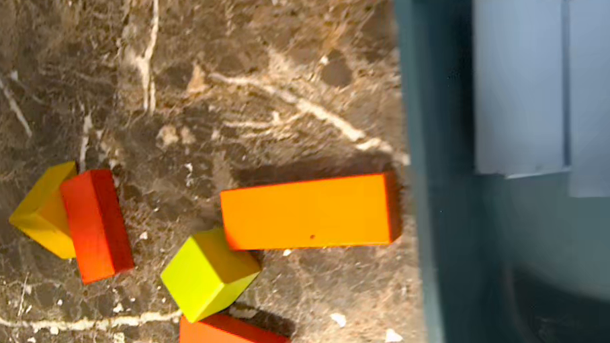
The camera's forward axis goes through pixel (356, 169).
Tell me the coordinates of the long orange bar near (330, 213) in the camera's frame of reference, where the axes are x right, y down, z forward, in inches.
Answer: (-0.5, 0.5, 8.1)
